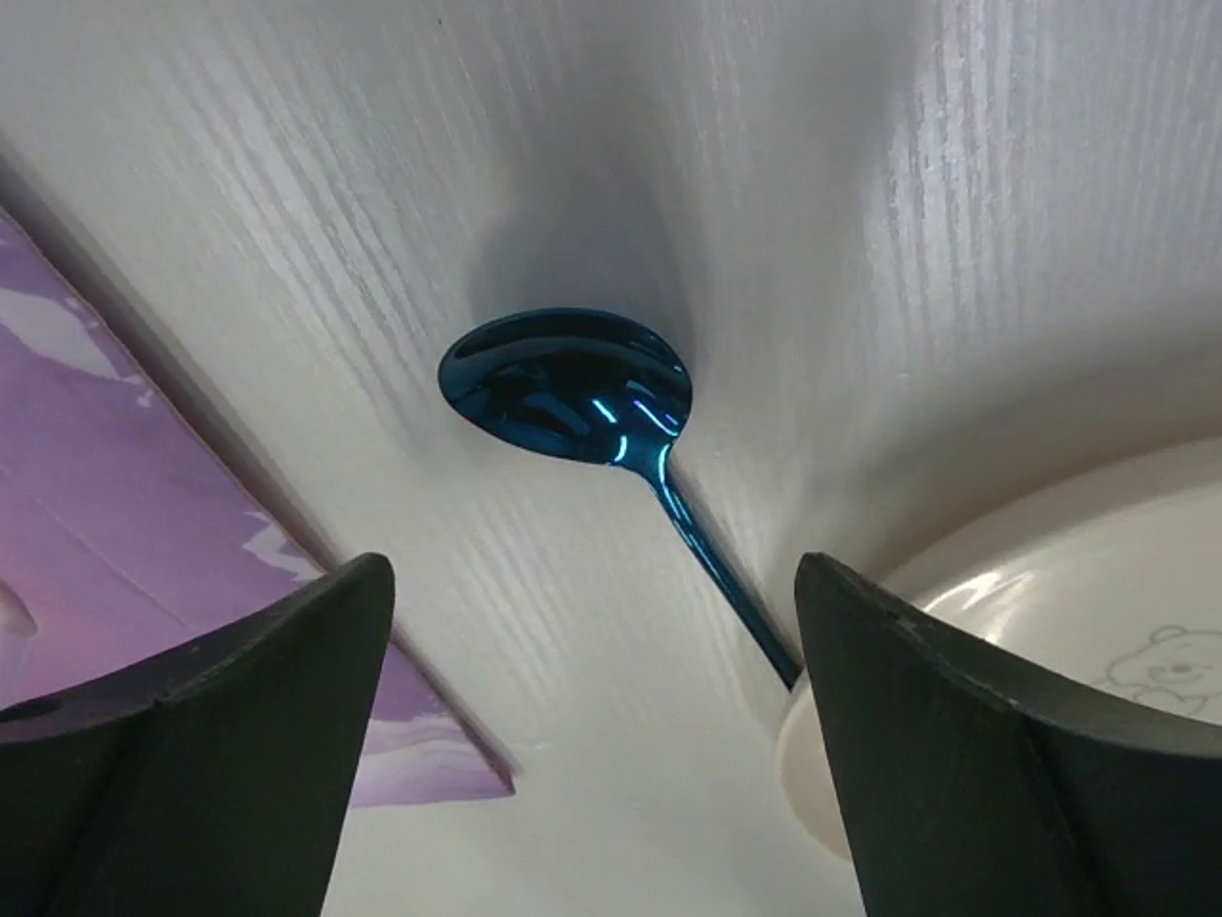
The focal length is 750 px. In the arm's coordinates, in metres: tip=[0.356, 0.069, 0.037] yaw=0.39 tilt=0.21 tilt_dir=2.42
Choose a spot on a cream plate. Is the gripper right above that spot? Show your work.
Cream plate: pixel (1032, 631)
Going straight down, the gripper lands at: (602, 497)
Offset right in the picture ≈ 0.104 m
Offset up in the picture ≈ -0.031 m
Picture right, in the arm's axes = (cos(yaw), sin(yaw)) = (cos(0.39), sin(0.39)) = (0.925, 0.380)
Picture up, in the arm's axes = (-sin(yaw), cos(yaw)) = (-0.380, 0.925)
Move = offset right × picture right + offset up × picture up = 0.104 × (0.925, 0.380) + (-0.031) × (-0.380, 0.925) = (0.108, 0.011) m
Goal = tip + move = (0.356, 0.069) + (0.108, 0.011) = (0.464, 0.080) m
Distance to move = √(0.108² + 0.011²) = 0.109 m
Lined up (within 0.02 m)? 0.109 ≥ 0.02, so no
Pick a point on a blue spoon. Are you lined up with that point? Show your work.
Blue spoon: pixel (568, 383)
Going straight down, the gripper lands at: (602, 497)
Offset right in the picture ≈ -0.005 m
Offset up in the picture ≈ 0.037 m
Picture right, in the arm's axes = (cos(yaw), sin(yaw)) = (cos(0.39), sin(0.39)) = (0.925, 0.380)
Picture up, in the arm's axes = (-sin(yaw), cos(yaw)) = (-0.380, 0.925)
Move = offset right × picture right + offset up × picture up = -0.005 × (0.925, 0.380) + 0.037 × (-0.380, 0.925) = (-0.019, 0.032) m
Goal = tip + move = (0.356, 0.069) + (-0.019, 0.032) = (0.337, 0.101) m
Distance to move = √((-0.019)² + 0.032²) = 0.037 m
Lined up (within 0.02 m)? 0.037 ≥ 0.02, so no
